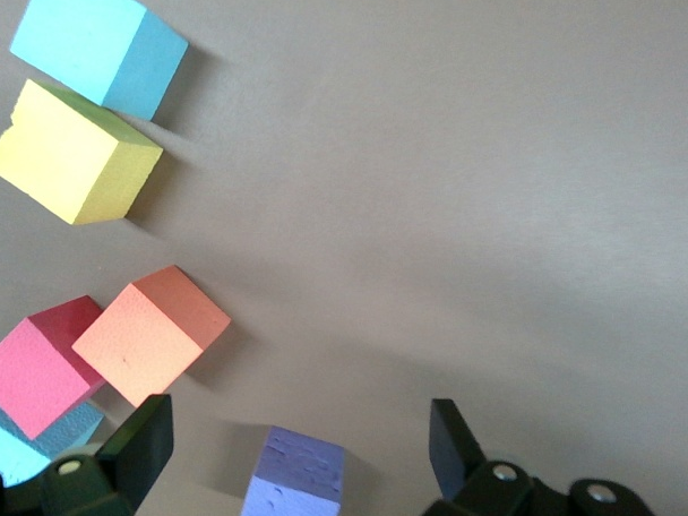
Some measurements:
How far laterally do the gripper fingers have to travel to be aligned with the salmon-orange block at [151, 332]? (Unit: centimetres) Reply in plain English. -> The lateral shift required before the jaws line up with the salmon-orange block at [151, 332] is 9.8 centimetres to the left.
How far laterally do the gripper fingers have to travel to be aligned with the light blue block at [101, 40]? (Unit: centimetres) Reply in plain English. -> The lateral shift required before the jaws line up with the light blue block at [101, 40] is 11.5 centimetres to the left.
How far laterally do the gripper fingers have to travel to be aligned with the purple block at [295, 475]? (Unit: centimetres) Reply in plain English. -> The lateral shift required before the jaws line up with the purple block at [295, 475] is 1.2 centimetres to the left.
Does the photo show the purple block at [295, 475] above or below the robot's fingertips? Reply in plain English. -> In the photo, the purple block at [295, 475] is below the robot's fingertips.
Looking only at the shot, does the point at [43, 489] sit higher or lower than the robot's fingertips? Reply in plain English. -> In the shot, the point at [43, 489] appears lower than the robot's fingertips.
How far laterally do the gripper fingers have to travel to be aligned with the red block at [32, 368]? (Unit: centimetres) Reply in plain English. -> The lateral shift required before the jaws line up with the red block at [32, 368] is 18.0 centimetres to the left.
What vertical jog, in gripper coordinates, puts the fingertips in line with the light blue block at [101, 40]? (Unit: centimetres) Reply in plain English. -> For the arm to point straight at the light blue block at [101, 40], its up/down shift in the gripper frame is 17.3 centimetres up.
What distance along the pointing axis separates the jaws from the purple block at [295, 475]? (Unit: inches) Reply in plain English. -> Measured along the approach axis, the fingertips are short of the purple block at [295, 475] by 4.7 inches.
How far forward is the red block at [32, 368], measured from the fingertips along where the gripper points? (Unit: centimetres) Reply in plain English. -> To be level with the red block at [32, 368], the gripper must still advance 11.1 centimetres.
